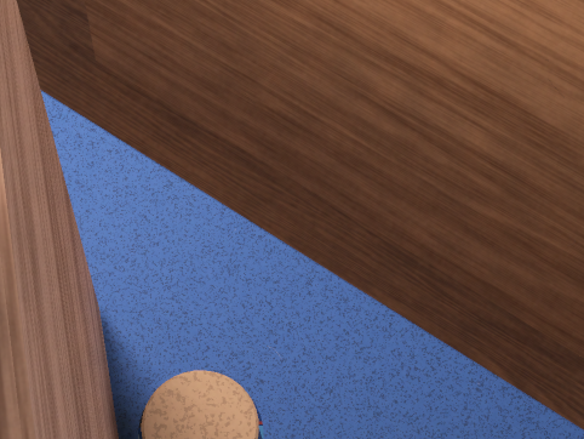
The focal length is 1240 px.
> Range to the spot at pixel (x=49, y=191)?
62.6 centimetres.
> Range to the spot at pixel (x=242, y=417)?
84.4 centimetres.
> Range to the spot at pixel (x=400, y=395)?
97.0 centimetres.
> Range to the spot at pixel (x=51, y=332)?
49.6 centimetres.
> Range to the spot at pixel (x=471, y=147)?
140.8 centimetres.
